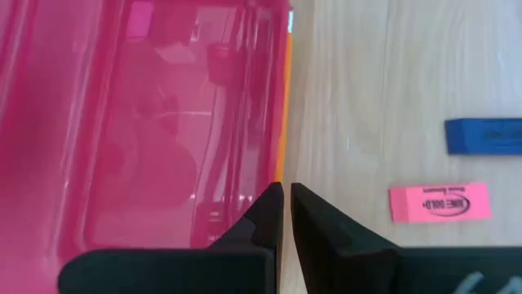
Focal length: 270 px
[request] Cropping slivers off the image's lower edge, which object is lost sooner, the pink eraser at (x=441, y=202) or the blue eraser at (x=484, y=134)?
[reply] The pink eraser.
[request] Which side of the frame should the arm head for if it wants to touch the blue eraser at (x=484, y=134): left or right?
[reply] Right.
[request] Pushed sideways the long way to the frame's border, which border does the blue eraser at (x=484, y=134) hit, right or left?
[reply] Left.
